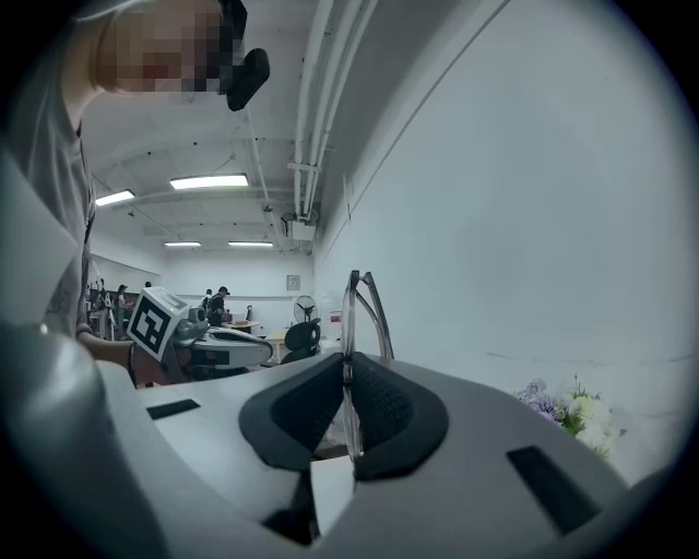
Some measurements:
What's the camera depth reading for point x=464, y=335 (centimetres)?
Answer:
48
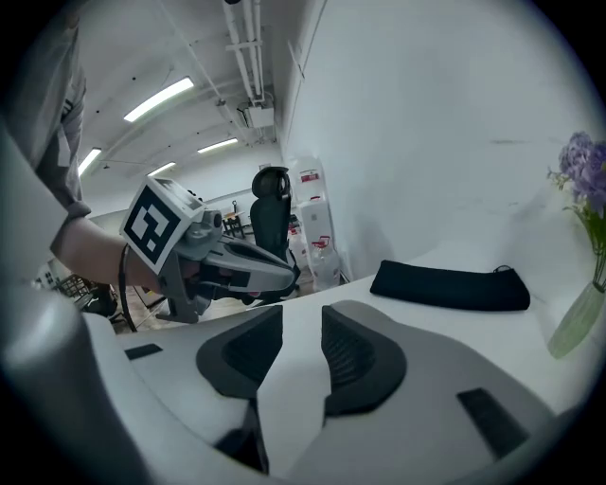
What's the camera depth reading for point x=291, y=146 (centimetres)?
Answer:
259
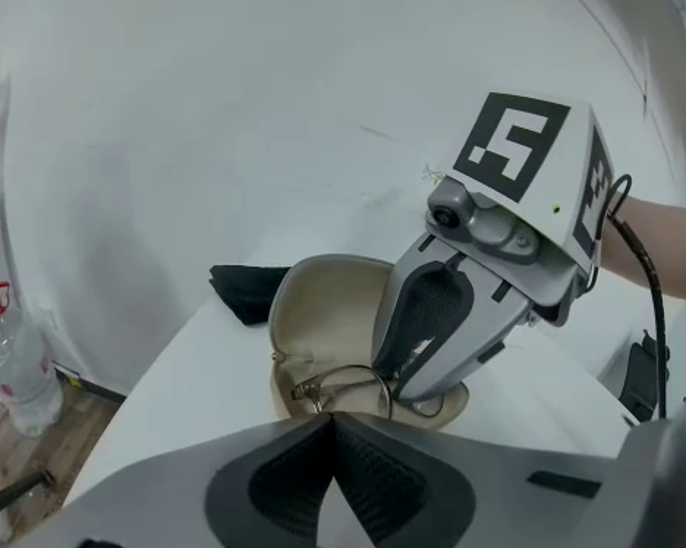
What's the camera depth reading for point x=381, y=156 (centimetres)?
Answer:
47
